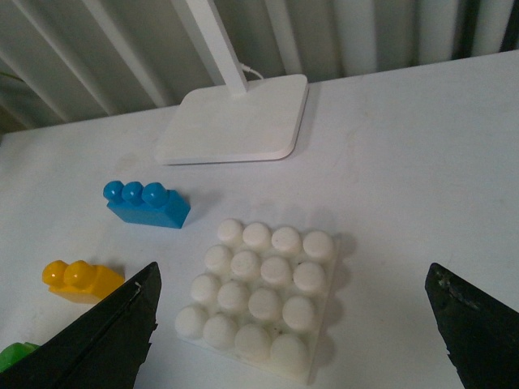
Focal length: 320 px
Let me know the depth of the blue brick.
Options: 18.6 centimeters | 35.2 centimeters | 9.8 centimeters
35.2 centimeters
